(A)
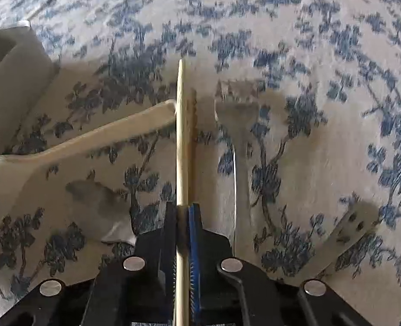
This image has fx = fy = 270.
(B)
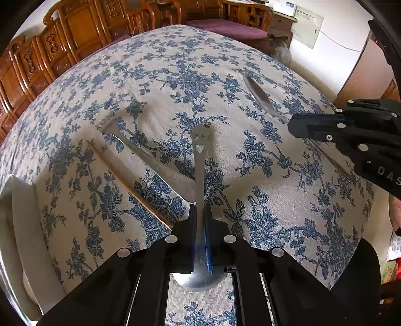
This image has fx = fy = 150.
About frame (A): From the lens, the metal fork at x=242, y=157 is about six inches away.
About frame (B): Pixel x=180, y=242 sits three inches from the camera.
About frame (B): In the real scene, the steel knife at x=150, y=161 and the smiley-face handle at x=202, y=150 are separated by two inches, point to point.
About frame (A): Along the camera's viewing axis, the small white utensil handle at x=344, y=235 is five inches out.
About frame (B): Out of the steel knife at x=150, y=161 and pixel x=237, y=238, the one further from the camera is the steel knife at x=150, y=161.
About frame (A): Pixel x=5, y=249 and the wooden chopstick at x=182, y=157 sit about five inches from each other.
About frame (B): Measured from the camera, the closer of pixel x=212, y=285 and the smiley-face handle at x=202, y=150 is pixel x=212, y=285.
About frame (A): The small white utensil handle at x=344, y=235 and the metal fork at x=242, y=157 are three inches apart.
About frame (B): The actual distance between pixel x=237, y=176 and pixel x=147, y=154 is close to four inches.
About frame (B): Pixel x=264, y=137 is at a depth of six inches.
